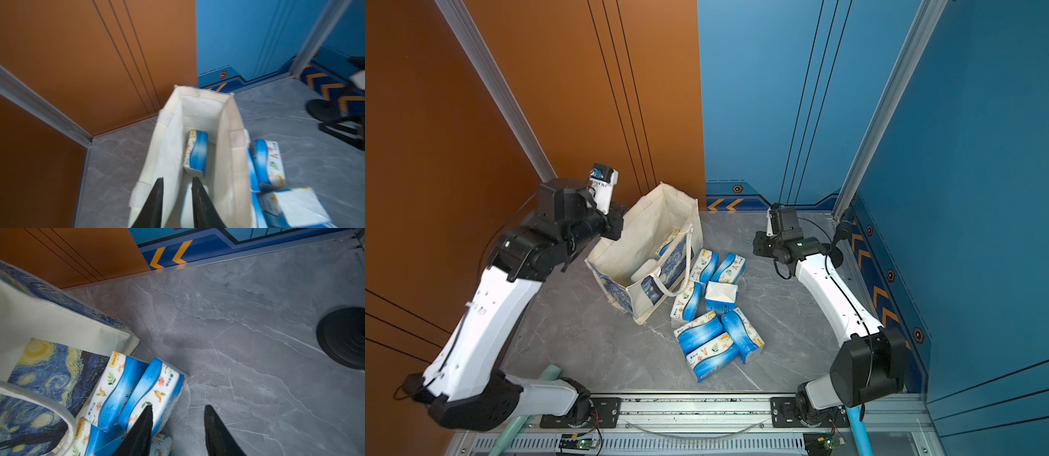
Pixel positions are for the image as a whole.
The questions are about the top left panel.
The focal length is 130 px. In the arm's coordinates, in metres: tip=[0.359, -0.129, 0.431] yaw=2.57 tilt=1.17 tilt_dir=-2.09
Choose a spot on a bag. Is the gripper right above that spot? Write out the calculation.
Bag: at (170, 150)
Going straight down, the gripper lands at: (194, 216)
Error right in the image ≈ -0.051 m
Error up in the image ≈ 0.126 m
Image right, in the arm's axes = (cos(yaw), sin(yaw)) = (cos(2.57), sin(2.57)) = (-0.841, 0.541)
Image up, in the arm's axes = (-sin(yaw), cos(yaw)) = (-0.541, -0.841)
Move = error right * image right + error up * image up = -0.051 * (-0.841, 0.541) + 0.126 * (-0.541, -0.841) = (-0.025, -0.134) m
New position = tip + move = (0.359, -0.129) + (-0.025, -0.134) = (0.334, -0.263) m
Length of the move = sqrt((-0.025)^2 + (-0.134)^2) = 0.136 m
Lined up (within 0.02 m)? 0.136 >= 0.02, so no
